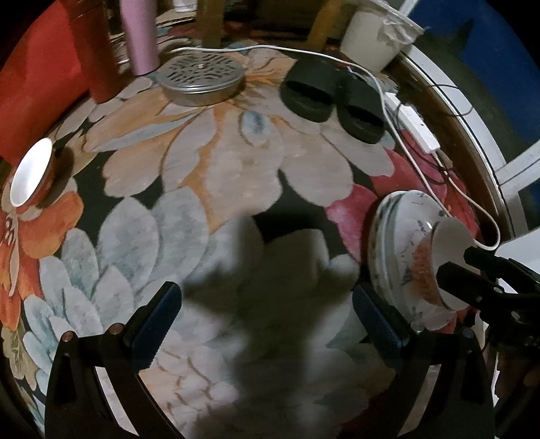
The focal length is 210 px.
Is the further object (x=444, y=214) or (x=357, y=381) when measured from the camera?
(x=444, y=214)

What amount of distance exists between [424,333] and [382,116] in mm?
377

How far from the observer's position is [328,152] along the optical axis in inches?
11.24

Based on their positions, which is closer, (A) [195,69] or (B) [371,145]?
(A) [195,69]

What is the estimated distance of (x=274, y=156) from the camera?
0.261 m

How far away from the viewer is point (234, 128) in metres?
0.262

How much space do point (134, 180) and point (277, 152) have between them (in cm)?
18.7

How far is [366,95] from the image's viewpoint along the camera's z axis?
0.976 feet

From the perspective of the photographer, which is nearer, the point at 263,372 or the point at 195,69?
the point at 263,372

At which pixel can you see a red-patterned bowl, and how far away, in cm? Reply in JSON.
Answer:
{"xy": [424, 271], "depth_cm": 17.4}

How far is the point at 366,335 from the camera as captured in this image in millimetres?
212

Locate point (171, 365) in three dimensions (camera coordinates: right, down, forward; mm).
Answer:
(-99, 142, 160)

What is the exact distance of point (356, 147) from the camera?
30.6 centimetres

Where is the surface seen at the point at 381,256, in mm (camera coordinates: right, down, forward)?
(119, 33, 198)

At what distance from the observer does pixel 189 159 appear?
23.3cm

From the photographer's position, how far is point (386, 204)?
232 mm

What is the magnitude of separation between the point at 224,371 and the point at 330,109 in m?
0.386

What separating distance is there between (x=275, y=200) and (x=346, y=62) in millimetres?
416
